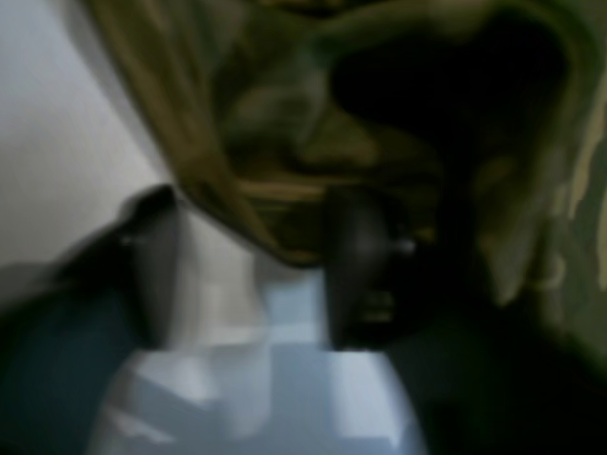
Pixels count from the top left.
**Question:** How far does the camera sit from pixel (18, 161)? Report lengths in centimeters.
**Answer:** Looks like 10.6 cm.

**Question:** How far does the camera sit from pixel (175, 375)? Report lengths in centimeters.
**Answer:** Looks like 12.2 cm.

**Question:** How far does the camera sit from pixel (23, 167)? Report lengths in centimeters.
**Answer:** Looks like 10.6 cm.

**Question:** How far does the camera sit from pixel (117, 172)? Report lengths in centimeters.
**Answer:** Looks like 11.2 cm.

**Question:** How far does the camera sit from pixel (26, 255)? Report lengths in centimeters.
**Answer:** Looks like 10.7 cm.

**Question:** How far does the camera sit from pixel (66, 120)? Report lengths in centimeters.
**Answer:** Looks like 10.8 cm.

